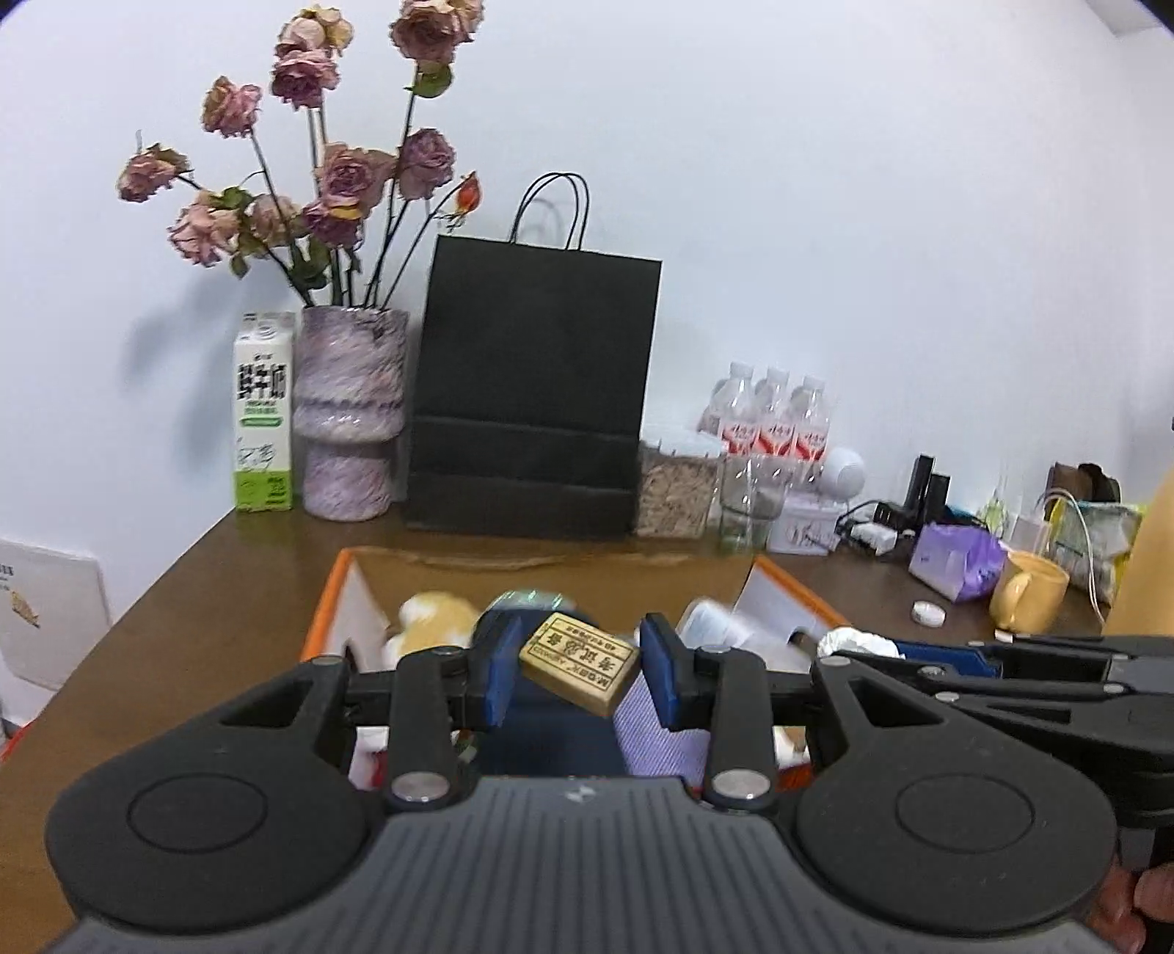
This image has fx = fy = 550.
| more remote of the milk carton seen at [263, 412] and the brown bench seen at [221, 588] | milk carton |
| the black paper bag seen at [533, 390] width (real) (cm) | 25.4 |
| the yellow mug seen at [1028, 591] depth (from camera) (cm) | 46.5 |
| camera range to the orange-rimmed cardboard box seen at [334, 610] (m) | 0.287 |
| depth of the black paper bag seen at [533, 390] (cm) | 58.8 |
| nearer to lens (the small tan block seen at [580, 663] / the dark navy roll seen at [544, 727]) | small tan block |
